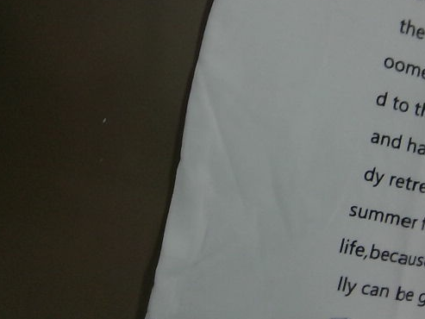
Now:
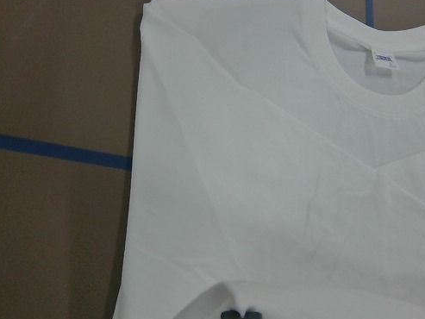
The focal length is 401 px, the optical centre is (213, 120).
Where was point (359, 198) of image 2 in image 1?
out of view
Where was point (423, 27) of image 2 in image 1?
out of view
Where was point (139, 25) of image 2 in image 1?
out of view
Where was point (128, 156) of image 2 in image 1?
out of view
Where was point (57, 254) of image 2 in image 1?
out of view
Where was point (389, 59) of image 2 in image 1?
out of view
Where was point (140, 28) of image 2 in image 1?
out of view
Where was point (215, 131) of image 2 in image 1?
out of view
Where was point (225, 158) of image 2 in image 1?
out of view
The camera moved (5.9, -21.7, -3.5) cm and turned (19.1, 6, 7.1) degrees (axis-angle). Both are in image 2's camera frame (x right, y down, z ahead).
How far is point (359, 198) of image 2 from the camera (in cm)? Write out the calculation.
Match in image 1: out of view, so can't triangulate
Estimated depth ≈ 36.9 cm
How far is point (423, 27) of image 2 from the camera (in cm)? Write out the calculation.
Match in image 1: out of view, so can't triangulate
Estimated depth ≈ 45.9 cm
